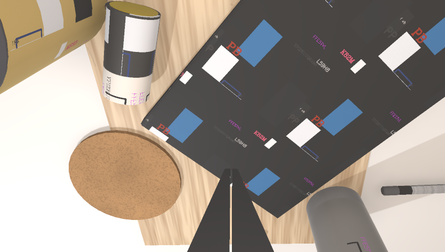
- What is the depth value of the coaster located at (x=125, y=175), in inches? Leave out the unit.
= 10.8
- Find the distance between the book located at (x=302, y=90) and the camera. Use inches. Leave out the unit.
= 8.6
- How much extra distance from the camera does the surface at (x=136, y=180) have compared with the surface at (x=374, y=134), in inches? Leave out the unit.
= 1.7
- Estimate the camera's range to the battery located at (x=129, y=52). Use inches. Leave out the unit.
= 7.4
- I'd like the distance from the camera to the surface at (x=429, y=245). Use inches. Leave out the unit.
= 12.2
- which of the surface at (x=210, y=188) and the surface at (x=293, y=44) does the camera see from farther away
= surface at (x=210, y=188)
